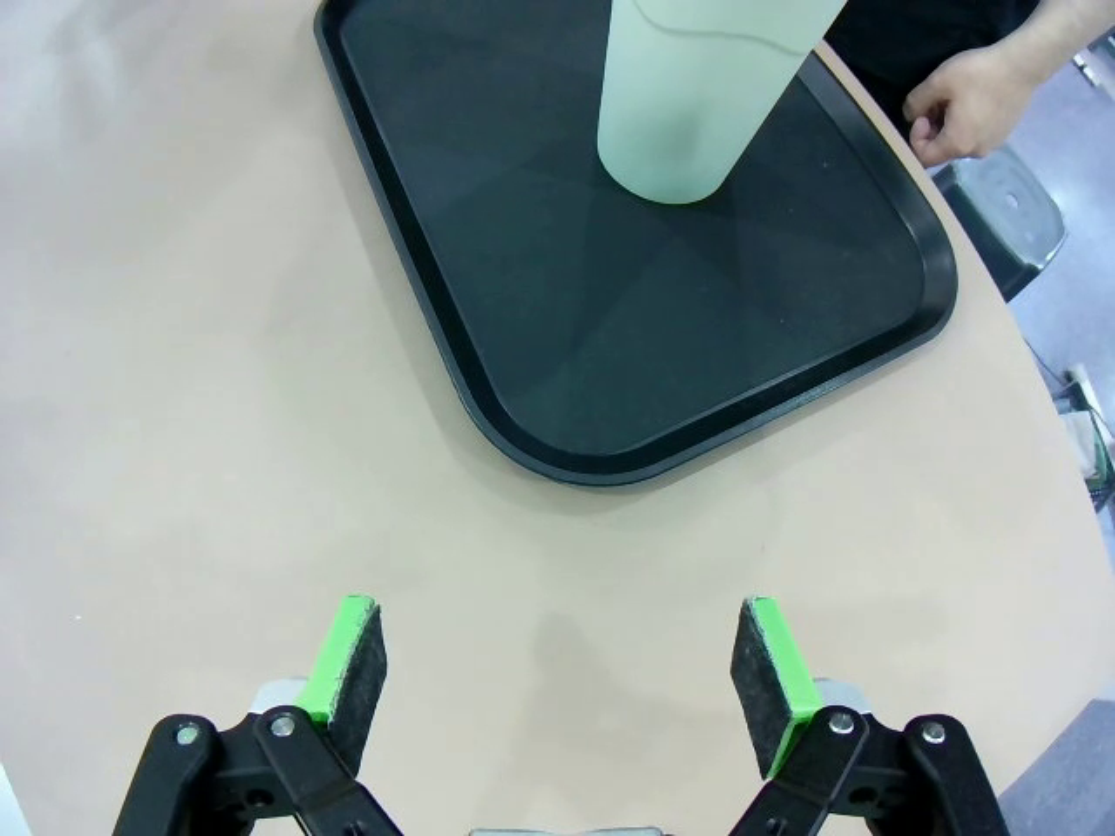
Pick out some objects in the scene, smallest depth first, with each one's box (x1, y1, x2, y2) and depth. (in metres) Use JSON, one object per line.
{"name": "light green cup", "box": [598, 0, 845, 204], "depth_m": 0.201}
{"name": "black tray", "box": [315, 0, 956, 484], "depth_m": 0.267}
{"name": "gray stool", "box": [934, 146, 1066, 301], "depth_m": 0.873}

